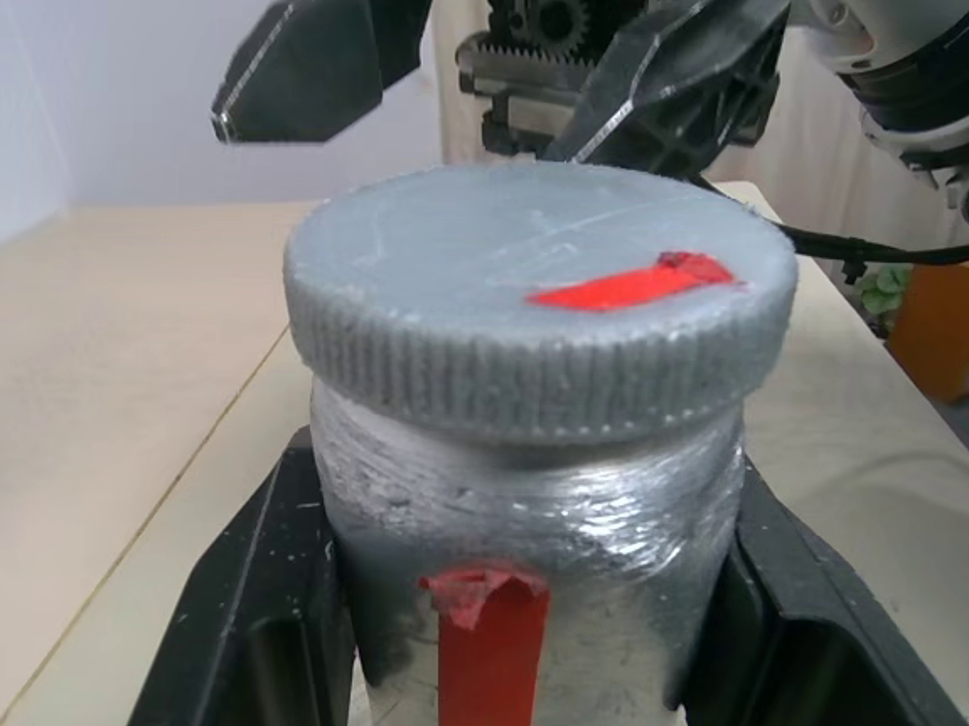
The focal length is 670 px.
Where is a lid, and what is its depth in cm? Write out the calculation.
Location: (541, 295)
Opposite edges: (289, 303), (789, 303)
Size in pixels = 789 - 289 = 500 px
Actual size ≈ 4.3 cm
Depth = focal length × actual size / size in pixels = 670 × 4.3 / 500 = 5.8 cm
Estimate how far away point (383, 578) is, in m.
0.064
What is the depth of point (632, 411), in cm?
5.1
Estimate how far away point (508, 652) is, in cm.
6.2
